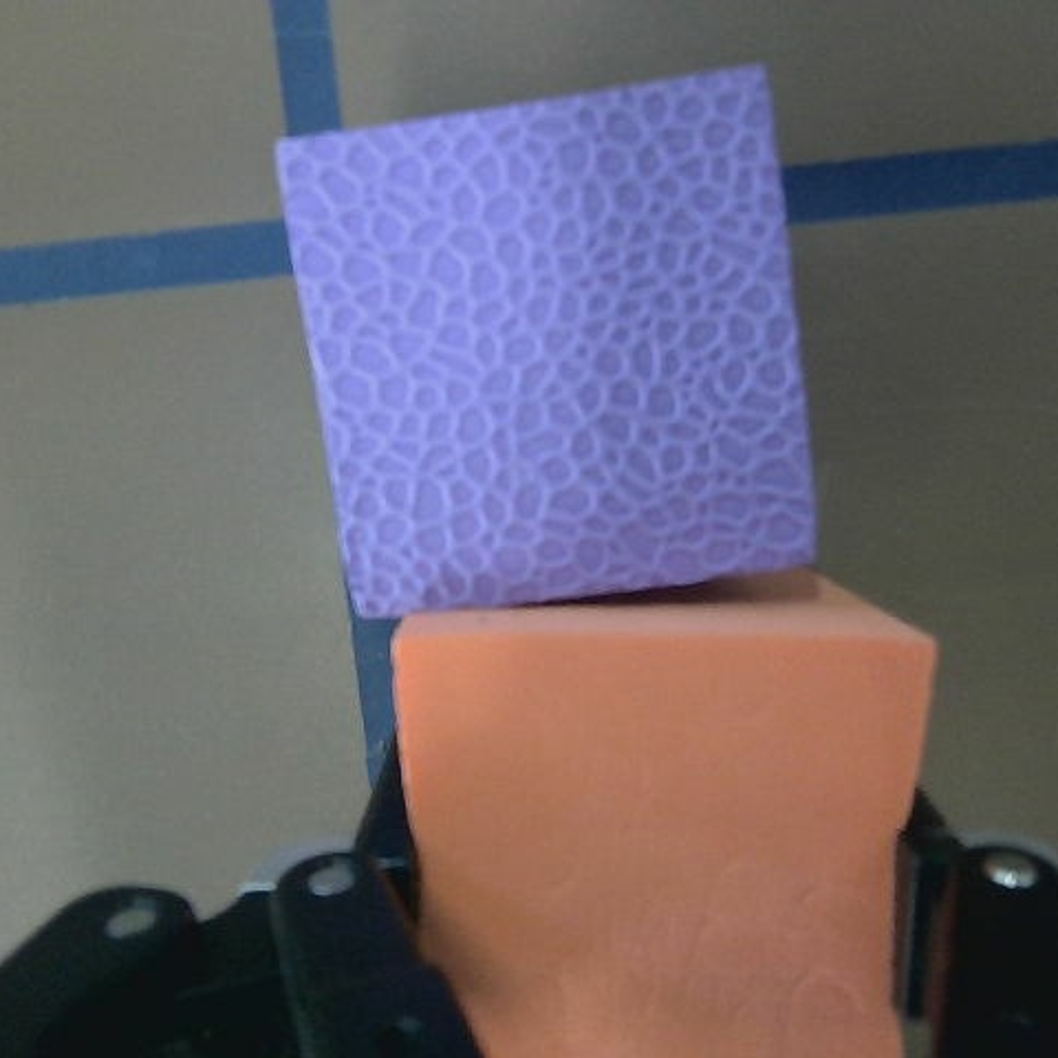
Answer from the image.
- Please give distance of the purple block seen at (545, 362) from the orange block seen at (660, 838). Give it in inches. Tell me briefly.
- Roughly 2.2 inches in a straight line.
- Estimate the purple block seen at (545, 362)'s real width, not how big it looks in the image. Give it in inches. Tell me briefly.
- 2.2 inches or so.
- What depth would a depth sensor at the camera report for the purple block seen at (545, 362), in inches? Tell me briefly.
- It's 4.6 inches away.
